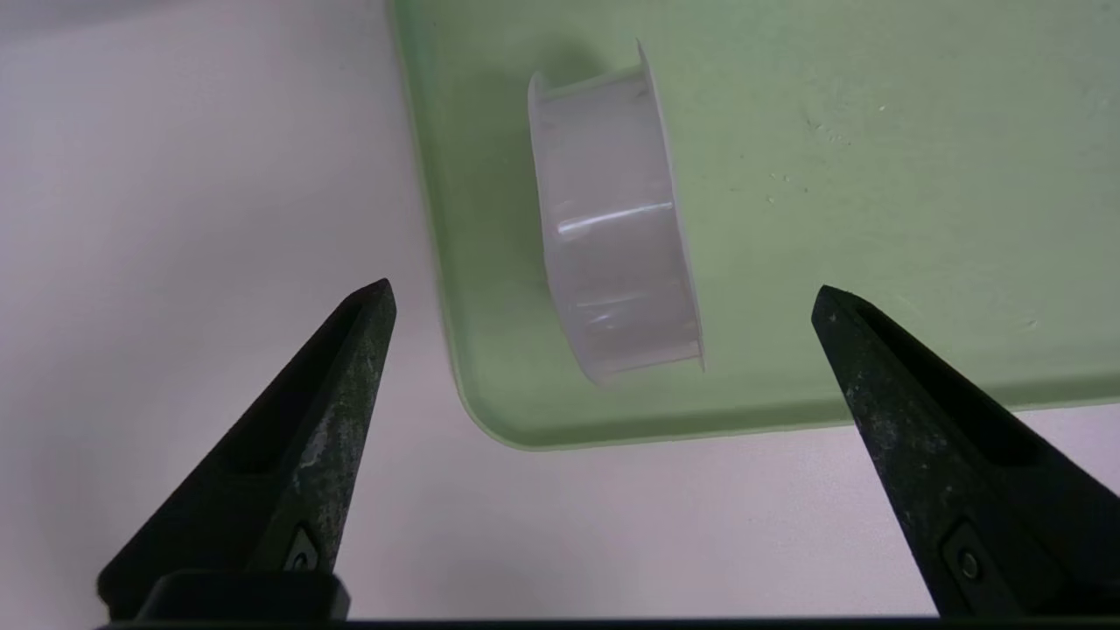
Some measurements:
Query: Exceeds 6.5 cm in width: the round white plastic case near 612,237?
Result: no
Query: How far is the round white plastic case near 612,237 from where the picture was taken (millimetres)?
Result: about 140 mm
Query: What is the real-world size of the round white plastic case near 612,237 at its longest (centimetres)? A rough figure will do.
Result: about 8 cm
